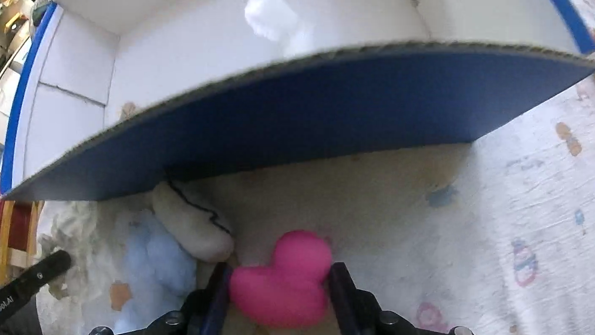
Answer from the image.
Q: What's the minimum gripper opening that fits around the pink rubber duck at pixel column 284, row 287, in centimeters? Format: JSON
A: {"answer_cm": 4.1}
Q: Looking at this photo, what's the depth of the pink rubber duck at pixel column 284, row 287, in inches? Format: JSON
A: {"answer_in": 4.2}
